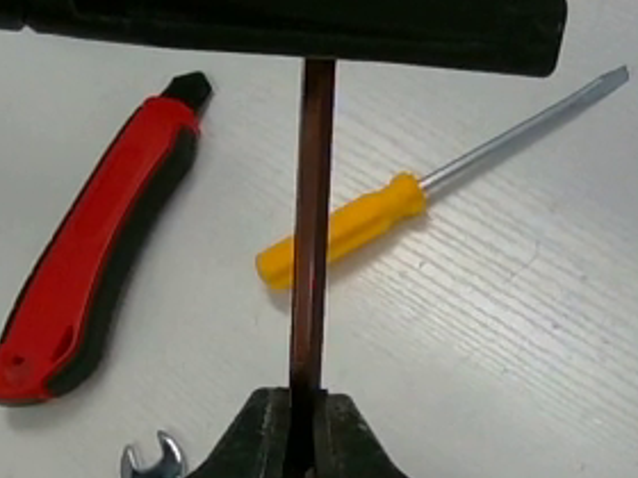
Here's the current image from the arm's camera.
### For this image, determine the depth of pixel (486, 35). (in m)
0.14

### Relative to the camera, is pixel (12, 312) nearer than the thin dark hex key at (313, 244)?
no

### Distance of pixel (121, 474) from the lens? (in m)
0.32

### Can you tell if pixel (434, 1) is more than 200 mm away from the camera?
no

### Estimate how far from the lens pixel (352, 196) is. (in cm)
35

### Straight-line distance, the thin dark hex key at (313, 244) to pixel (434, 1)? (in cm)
4

